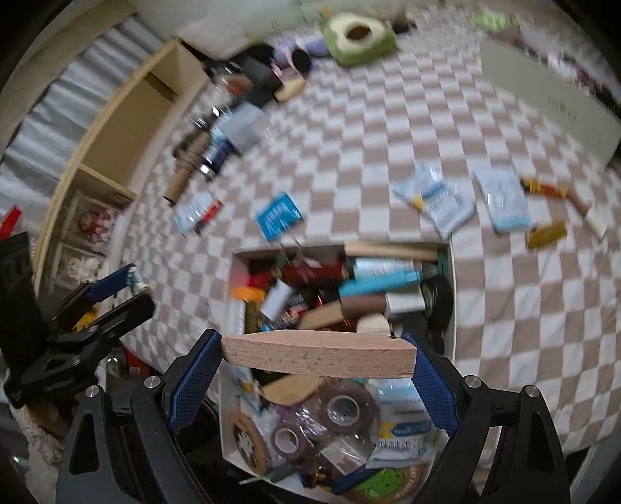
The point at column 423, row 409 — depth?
7.0 inches
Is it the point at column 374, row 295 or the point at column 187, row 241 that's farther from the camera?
the point at column 187, row 241
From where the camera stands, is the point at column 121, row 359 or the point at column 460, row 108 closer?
the point at column 460, row 108
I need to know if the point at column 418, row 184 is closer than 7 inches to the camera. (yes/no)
no
